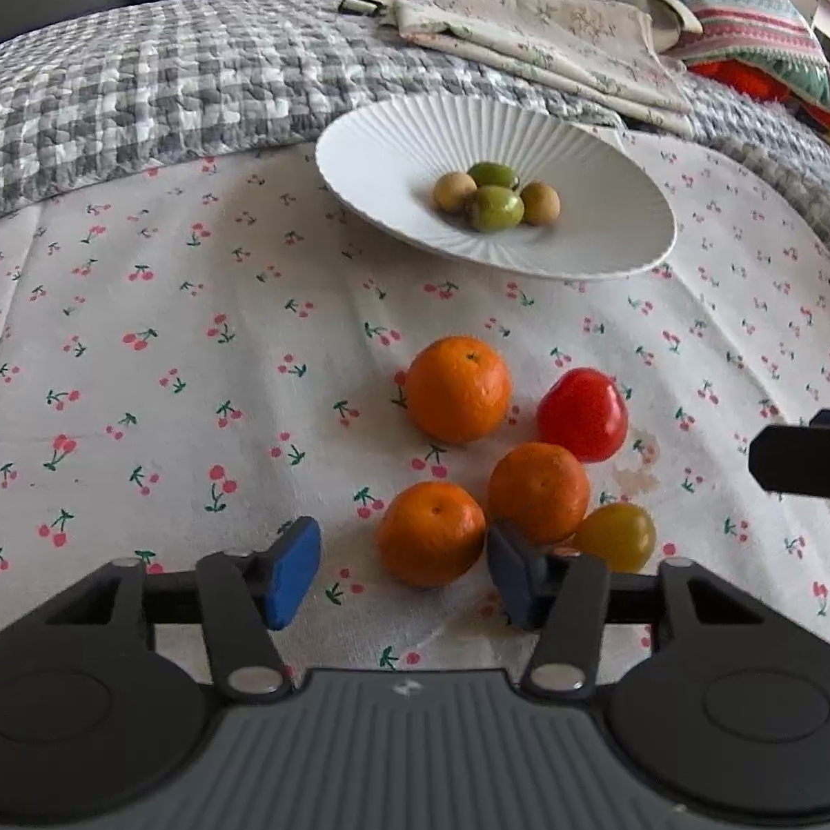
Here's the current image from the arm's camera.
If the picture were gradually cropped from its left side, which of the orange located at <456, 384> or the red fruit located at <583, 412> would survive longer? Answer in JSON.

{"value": "the red fruit"}

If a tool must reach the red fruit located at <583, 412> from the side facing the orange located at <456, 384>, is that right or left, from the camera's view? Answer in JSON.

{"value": "left"}

